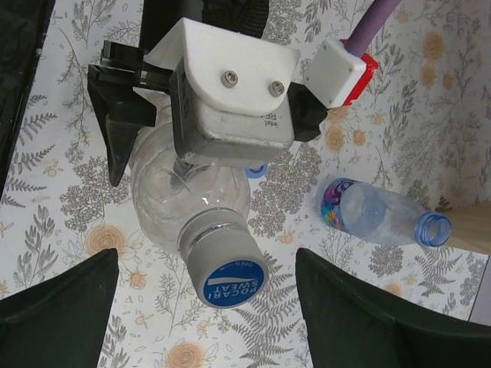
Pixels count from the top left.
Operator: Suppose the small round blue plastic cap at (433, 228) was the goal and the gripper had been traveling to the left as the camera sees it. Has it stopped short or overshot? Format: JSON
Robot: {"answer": "overshot"}
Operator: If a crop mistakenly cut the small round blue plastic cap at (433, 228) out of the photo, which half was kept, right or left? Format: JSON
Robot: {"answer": "left"}
